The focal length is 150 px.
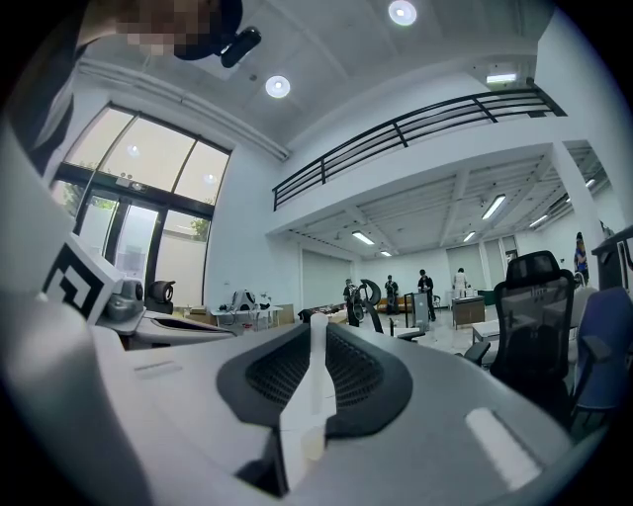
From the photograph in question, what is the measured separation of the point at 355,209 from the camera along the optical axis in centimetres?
267.5

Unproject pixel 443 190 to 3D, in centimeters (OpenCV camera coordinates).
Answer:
(216.3, -104.5, 203.4)

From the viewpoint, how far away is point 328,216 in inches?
122.86

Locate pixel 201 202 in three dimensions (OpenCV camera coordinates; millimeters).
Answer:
(-2429, -1003, 2542)

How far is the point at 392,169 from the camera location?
5.520 ft

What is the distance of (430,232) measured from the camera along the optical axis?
12.575ft

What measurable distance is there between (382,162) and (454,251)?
4.689 metres

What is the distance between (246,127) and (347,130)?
244.5cm

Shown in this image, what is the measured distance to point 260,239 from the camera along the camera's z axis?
3.202 metres

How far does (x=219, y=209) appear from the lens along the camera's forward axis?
259.0 cm

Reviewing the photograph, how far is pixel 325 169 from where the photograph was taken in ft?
8.602

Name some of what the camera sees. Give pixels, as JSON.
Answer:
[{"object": "thin white straw", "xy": [317, 346]}]

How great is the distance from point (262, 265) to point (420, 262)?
202.24 inches

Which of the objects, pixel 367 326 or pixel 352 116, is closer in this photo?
pixel 352 116

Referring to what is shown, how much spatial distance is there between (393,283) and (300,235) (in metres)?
3.686

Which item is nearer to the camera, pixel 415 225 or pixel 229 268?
pixel 229 268

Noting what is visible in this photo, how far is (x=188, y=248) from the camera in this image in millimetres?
2343
